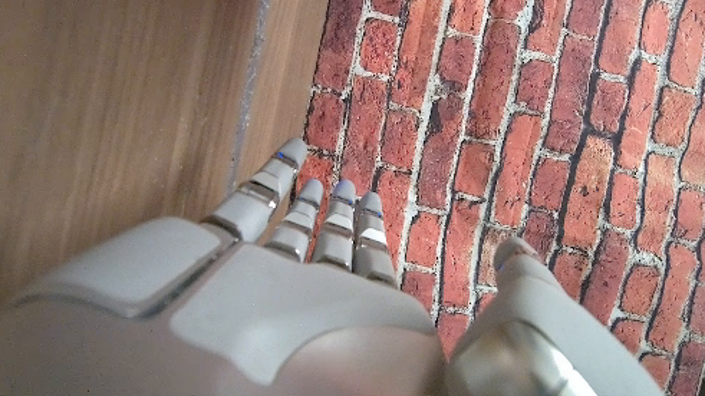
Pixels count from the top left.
What is the Euclidean distance between point column 359, row 32 and point column 438, row 73 in mm? Return JSON. Answer: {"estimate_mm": 146}
Tell me the distance from the camera to point column 296, row 3. (Unit: mm) Return JSON. Answer: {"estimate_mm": 337}
I'd like the distance from the camera to point column 510, row 137. (Unit: mm) Return JSON. Answer: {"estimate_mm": 527}
Please report the distance between the lens and point column 32, row 182. (Unit: mm) Return JSON. Answer: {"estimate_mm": 109}
how far away is point column 62, row 49 from point column 510, row 137
(Unit: mm) Return JSON. Answer: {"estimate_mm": 558}
Depth estimate for point column 359, row 32, please. (Unit: mm) Return JSON. Answer: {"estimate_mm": 515}
